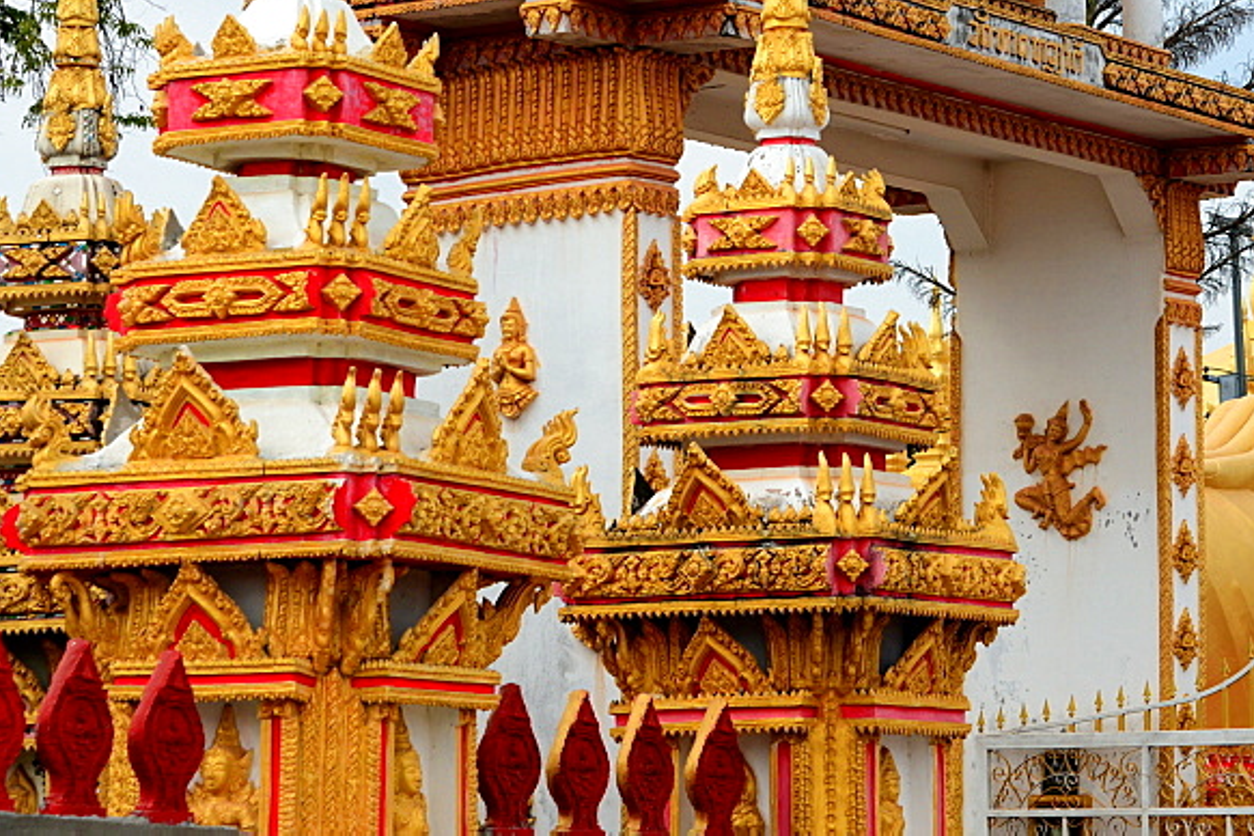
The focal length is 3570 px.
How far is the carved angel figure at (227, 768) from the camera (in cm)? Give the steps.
Edges: (229, 704), (209, 824)
True size: about 30.5 cm
Size in pixels = sqrt((229 - 209)^2 + (824 - 704)^2) = 122 px
Depth = focal length * true size / size in pixels = 3570 * 30.5 / 122 = 892.5 cm
